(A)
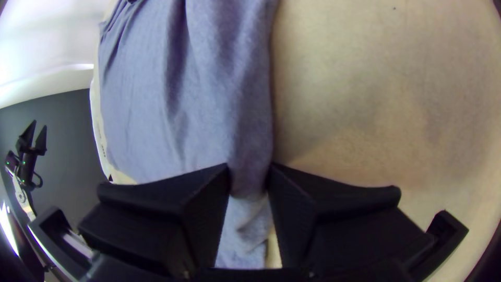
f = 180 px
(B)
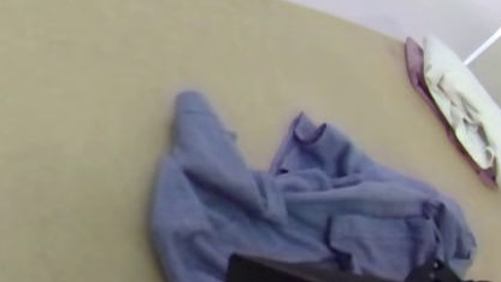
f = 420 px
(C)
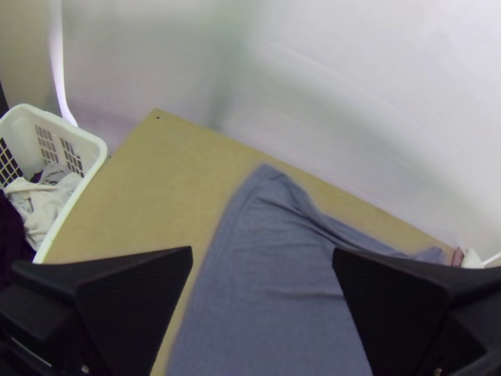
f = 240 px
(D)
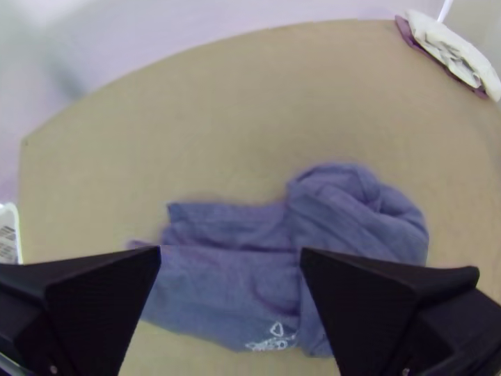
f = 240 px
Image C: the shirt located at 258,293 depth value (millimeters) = 342
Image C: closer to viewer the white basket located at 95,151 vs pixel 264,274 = pixel 264,274
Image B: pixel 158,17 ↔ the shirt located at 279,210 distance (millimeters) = 242
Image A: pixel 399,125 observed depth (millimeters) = 64
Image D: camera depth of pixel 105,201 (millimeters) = 290
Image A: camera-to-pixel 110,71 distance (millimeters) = 299
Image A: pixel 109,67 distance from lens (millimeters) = 302
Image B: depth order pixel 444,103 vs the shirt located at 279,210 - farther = pixel 444,103
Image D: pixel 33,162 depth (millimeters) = 314
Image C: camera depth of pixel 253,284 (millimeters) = 349
